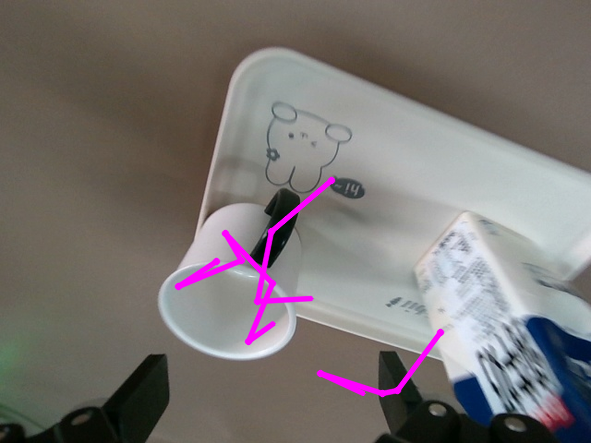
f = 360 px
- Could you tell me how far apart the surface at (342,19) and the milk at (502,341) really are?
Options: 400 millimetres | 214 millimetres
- 214 millimetres
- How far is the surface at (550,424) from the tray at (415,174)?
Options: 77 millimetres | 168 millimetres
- 168 millimetres
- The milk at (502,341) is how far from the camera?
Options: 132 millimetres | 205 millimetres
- 205 millimetres
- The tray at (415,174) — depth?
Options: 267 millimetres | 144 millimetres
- 267 millimetres
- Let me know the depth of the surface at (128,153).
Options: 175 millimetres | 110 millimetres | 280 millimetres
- 280 millimetres
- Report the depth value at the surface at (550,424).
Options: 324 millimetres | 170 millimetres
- 170 millimetres
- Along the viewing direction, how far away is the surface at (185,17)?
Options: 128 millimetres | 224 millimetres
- 224 millimetres
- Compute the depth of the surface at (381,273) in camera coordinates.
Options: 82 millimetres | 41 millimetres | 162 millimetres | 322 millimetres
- 322 millimetres
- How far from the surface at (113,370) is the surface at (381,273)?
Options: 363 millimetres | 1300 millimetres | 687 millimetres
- 363 millimetres
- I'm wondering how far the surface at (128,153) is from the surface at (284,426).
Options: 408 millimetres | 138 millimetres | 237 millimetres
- 408 millimetres
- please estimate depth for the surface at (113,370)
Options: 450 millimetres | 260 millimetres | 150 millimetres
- 450 millimetres
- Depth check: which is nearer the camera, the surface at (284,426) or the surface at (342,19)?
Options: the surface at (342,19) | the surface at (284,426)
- the surface at (342,19)
